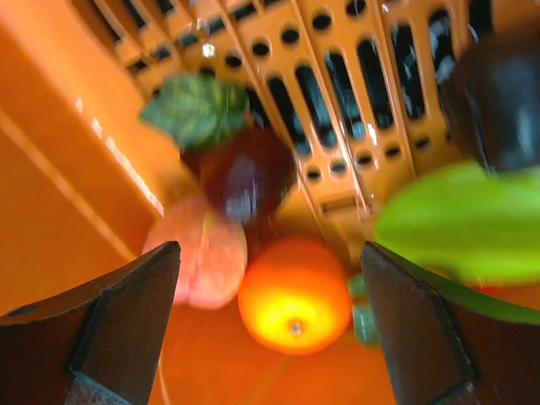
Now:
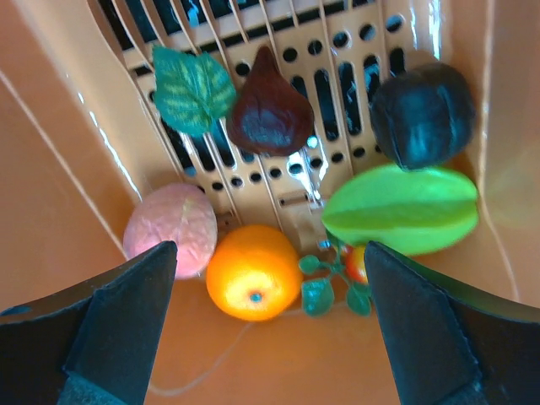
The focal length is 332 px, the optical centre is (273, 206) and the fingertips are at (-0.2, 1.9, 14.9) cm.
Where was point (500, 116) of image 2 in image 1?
out of view
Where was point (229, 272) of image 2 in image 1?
[264, 297]
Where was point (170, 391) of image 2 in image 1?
out of view
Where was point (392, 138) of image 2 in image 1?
[477, 130]
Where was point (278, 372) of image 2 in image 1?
out of view
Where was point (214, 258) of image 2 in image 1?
[246, 280]
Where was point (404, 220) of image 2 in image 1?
[490, 241]
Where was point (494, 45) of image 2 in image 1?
out of view
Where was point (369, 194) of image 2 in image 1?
[438, 205]
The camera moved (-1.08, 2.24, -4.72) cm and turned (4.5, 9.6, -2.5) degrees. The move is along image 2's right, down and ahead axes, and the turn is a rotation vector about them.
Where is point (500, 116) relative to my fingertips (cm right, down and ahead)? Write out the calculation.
Match in image 1: out of view, so can't triangulate
Depth by eye ~ 16.9 cm
Right of the camera ~ 11.8 cm
Down from the camera ~ -4.6 cm
Offset = (right, down, depth) - fingertips = (11.8, -4.6, 16.9) - (-0.2, 1.9, 14.9) = (12.0, -6.5, 2.0) cm
Is that point where the fingertips would close? no
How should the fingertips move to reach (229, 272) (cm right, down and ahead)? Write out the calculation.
Match in image 1: (264, 297)
Lens distortion: small
Corrected for the turn = (264, 297) rotated by (-4.5, -9.6, 2.5) degrees = (202, 326)
Parallax in y = 326 - 272 = 54 px
Pixels from centre = 326 - 206 = 120 px
Depth = (focal length * move down - pixels from centre * move ahead) / parallax = (332 * 2.24 - 120 * (-4.72)) / 54 = (743.68 - (-566.4)) / 54 = 1310.08 / 54 = 24.3 cm
Right of the camera = (x - centre x) * depth / focal length = (229 - 273) * 24.3 / 332 = -3.2 cm
Down from the camera = (y - centre y) * depth / focal length = (272 - 206) * 24.3 / 332 = 4.8 cm
Offset = (right, down, depth) - fingertips = (-3.2, 4.8, 24.3) - (-0.2, 1.9, 14.9) = (-3.0, 2.9, 9.4) cm
Is that point where the fingertips would close? no
